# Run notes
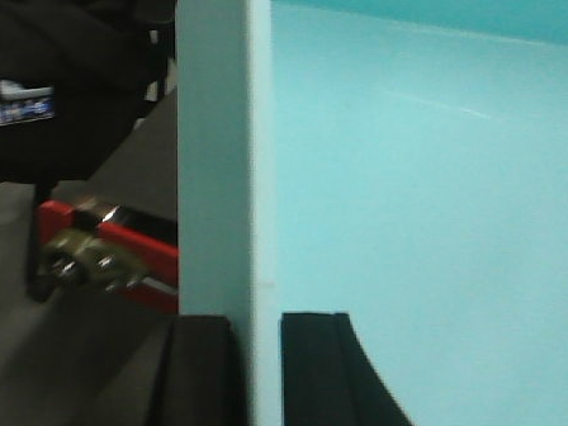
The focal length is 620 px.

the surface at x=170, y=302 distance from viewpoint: 25.1 inches
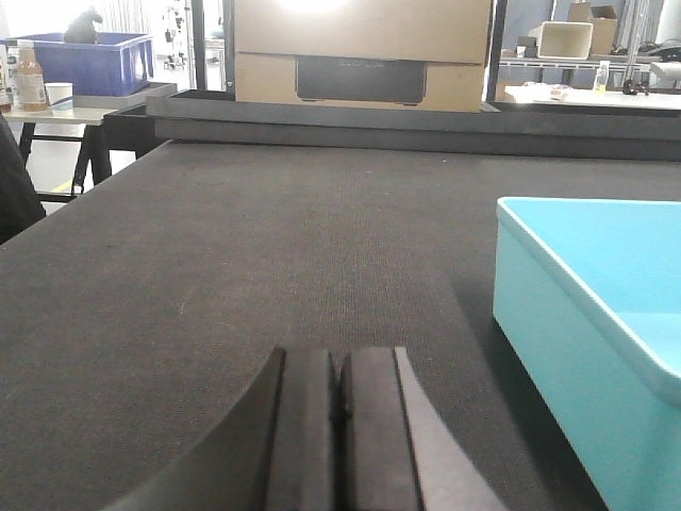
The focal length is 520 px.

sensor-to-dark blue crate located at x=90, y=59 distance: 63.4 inches
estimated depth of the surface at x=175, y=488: 2.8 inches
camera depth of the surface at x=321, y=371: 3.7 inches
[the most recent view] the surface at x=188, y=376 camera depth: 14.2 inches
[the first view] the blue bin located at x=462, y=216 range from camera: 9.2 inches
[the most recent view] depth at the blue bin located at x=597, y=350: 10.5 inches
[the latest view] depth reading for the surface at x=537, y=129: 40.5 inches
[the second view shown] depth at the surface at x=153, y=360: 14.8 inches
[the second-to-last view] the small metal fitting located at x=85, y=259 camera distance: 24.6 inches
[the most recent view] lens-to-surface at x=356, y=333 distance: 16.3 inches
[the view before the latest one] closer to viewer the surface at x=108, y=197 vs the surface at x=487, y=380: the surface at x=487, y=380
